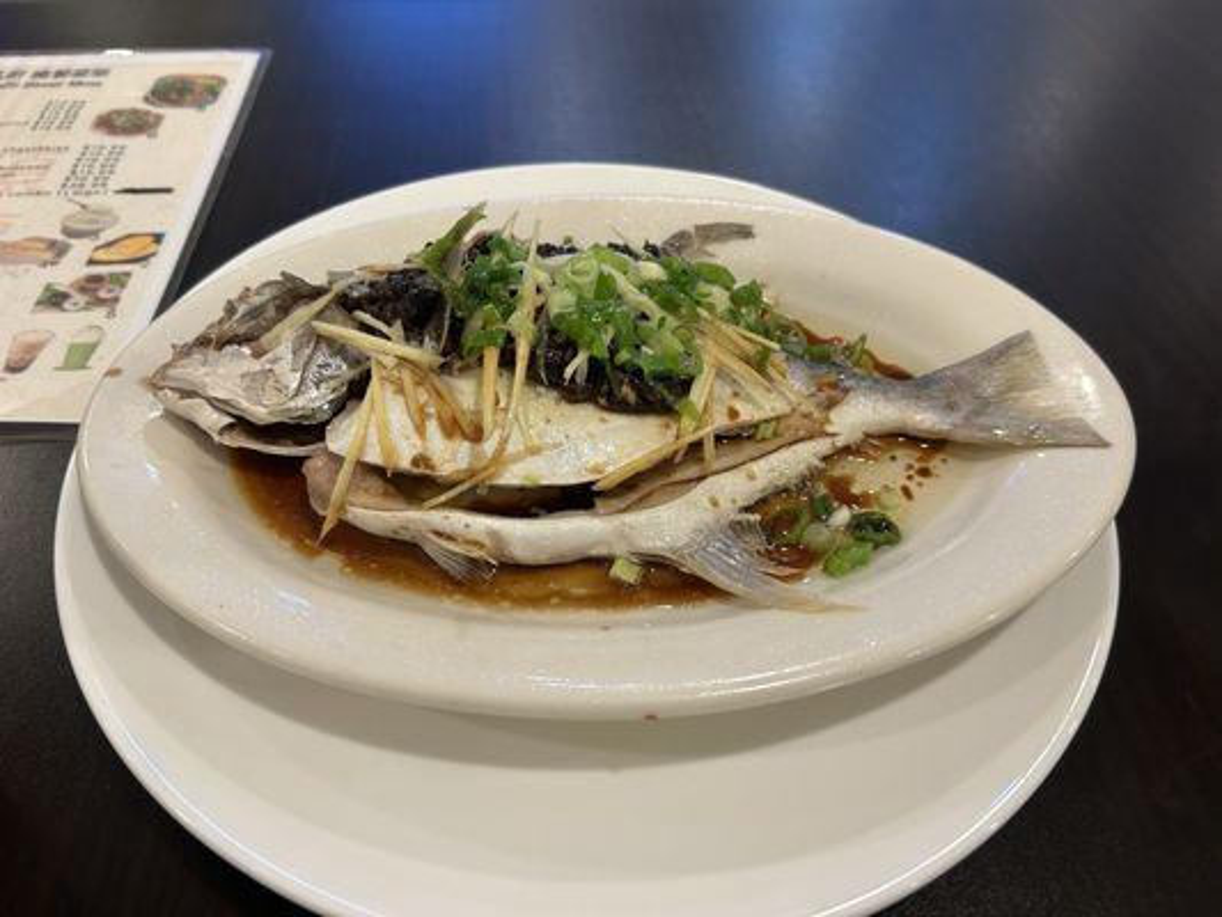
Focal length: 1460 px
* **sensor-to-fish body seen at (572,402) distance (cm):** 46.0
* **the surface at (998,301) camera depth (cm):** 50.2
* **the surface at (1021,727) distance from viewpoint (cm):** 40.2
